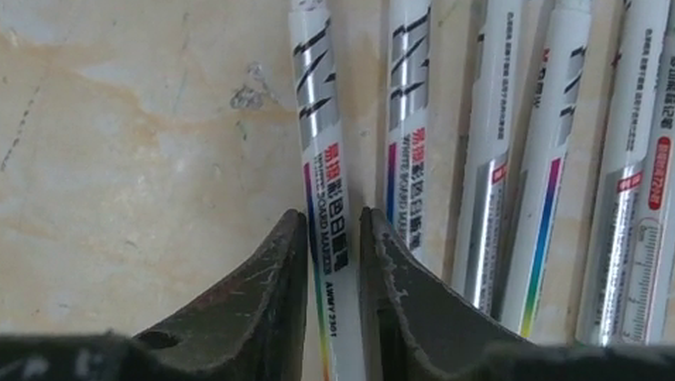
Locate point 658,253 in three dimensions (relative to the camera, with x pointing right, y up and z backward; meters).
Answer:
(0.083, -0.016, -0.157)

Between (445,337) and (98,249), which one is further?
(98,249)

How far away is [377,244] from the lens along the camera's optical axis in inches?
4.64

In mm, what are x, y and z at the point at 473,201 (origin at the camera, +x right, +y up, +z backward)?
(34, -2, -152)

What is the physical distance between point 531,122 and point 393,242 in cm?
5.6

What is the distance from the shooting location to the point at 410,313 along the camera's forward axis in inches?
3.38

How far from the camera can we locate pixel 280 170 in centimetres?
15.3

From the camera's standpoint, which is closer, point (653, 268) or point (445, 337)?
point (445, 337)

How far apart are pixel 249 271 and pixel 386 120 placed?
65mm

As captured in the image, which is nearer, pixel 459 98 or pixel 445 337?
pixel 445 337

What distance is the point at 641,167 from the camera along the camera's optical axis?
0.153 metres

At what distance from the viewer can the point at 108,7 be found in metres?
0.141

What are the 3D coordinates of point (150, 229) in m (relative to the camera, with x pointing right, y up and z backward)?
(-0.046, -0.009, -0.153)

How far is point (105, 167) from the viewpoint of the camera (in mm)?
149

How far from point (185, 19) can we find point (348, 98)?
0.043 m

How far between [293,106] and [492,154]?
5.0cm

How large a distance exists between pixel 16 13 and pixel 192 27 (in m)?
0.040

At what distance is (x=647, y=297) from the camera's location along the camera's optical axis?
6.27 inches

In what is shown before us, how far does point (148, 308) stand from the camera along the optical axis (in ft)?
0.514

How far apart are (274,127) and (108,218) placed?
1.82 inches

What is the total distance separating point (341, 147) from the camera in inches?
5.78
